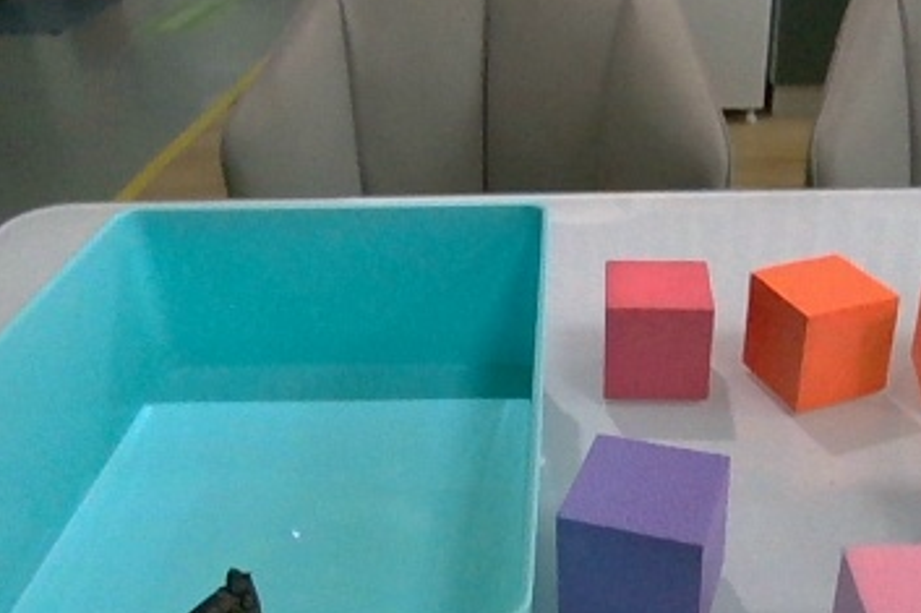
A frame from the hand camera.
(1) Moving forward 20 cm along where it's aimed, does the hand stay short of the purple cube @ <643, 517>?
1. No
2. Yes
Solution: 2
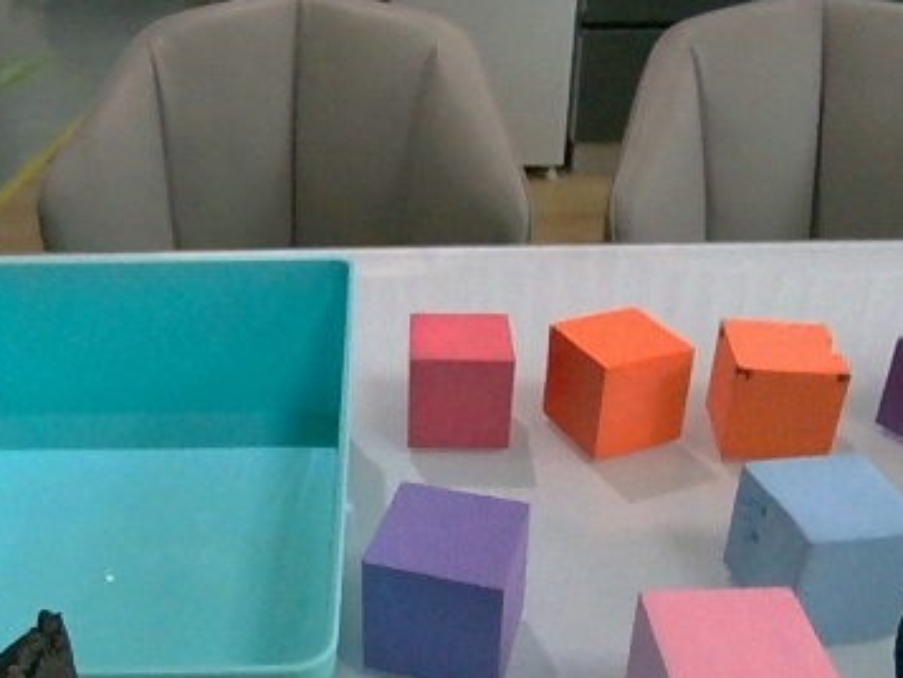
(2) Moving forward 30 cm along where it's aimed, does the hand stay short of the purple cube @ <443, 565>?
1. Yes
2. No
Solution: 2
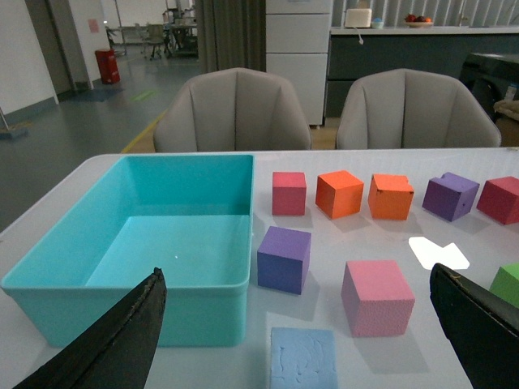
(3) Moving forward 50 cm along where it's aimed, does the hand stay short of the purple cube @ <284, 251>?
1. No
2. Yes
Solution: 1
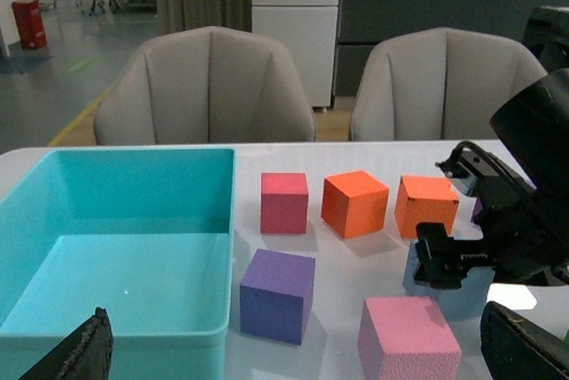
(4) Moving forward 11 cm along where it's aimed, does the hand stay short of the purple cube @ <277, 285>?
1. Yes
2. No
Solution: 1
